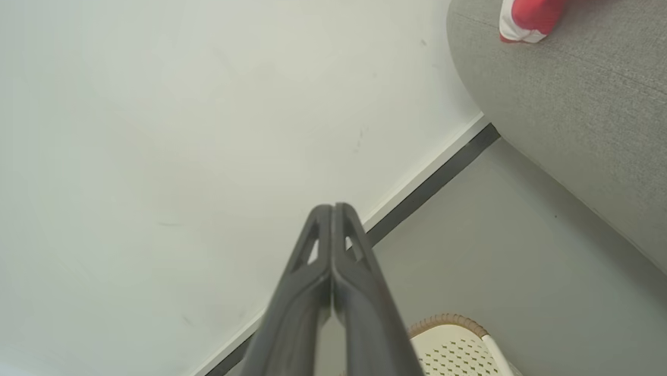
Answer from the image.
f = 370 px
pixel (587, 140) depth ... 0.27 metres
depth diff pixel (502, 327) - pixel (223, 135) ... -0.11 metres
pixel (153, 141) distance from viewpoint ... 0.62 metres
